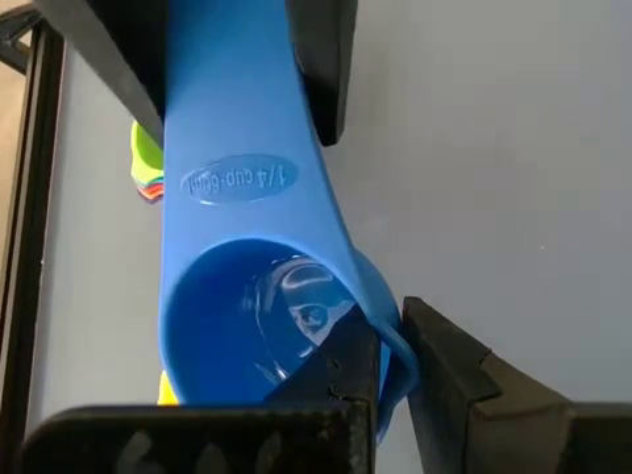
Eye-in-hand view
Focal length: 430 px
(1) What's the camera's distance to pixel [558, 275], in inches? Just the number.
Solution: 8.2
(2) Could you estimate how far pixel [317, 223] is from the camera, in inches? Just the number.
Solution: 3.6
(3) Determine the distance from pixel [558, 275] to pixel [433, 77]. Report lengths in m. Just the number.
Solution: 0.141
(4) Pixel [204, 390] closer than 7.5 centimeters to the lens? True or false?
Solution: false
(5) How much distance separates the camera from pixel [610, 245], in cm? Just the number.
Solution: 20.1
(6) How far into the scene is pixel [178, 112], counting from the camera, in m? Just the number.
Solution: 0.106
